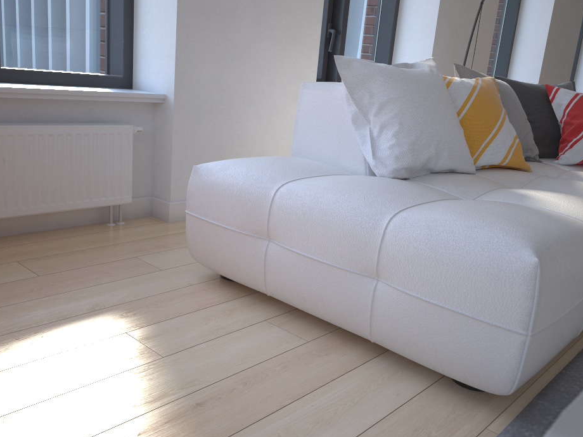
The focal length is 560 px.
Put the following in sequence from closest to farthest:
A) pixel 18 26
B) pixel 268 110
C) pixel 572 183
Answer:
1. pixel 572 183
2. pixel 18 26
3. pixel 268 110

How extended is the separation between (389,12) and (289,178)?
2986mm

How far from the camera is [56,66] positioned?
2632 millimetres

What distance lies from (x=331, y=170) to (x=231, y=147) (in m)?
1.04

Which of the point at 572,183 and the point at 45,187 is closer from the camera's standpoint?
the point at 572,183

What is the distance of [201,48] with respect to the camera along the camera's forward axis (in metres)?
2.64

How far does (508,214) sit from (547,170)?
122 centimetres

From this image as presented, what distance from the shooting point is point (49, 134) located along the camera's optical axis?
225 cm

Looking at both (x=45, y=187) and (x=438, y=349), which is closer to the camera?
(x=438, y=349)

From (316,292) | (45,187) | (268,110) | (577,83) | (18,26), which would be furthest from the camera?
(577,83)

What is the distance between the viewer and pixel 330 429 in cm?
123

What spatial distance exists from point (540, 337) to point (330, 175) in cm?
88

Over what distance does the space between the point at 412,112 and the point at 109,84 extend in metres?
1.51

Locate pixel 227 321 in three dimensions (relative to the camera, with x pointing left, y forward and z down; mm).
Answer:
(194, 1713, 314)

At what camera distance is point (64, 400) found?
125 centimetres

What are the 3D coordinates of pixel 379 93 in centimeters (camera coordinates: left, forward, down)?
(-31, 200, -44)

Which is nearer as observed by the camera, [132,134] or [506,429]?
[506,429]

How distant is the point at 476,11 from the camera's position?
14.8ft

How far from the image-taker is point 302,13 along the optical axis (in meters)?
3.08

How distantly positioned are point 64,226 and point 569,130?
8.19 feet

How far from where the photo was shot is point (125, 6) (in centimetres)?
268

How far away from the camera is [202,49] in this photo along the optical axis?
2.65 metres

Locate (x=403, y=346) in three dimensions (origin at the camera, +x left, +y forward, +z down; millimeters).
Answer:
(-296, 1472, 336)
